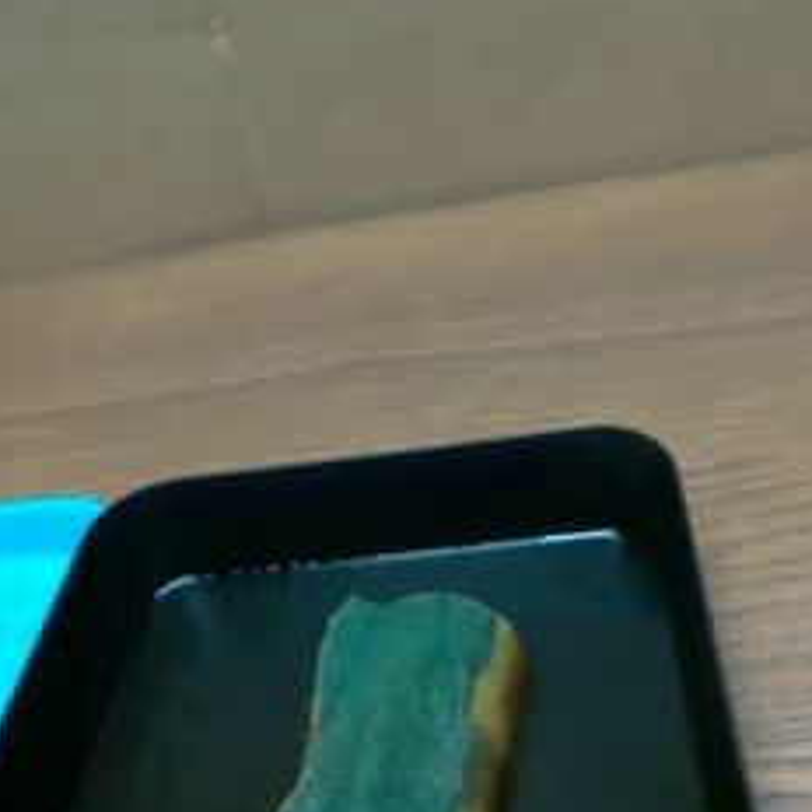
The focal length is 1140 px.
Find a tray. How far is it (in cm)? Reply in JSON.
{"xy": [141, 764], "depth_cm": 32.3}
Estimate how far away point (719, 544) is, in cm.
35.6
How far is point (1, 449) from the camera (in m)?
0.509
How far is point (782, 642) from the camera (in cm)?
31.7
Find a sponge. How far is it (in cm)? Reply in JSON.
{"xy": [421, 659], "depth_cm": 29.8}
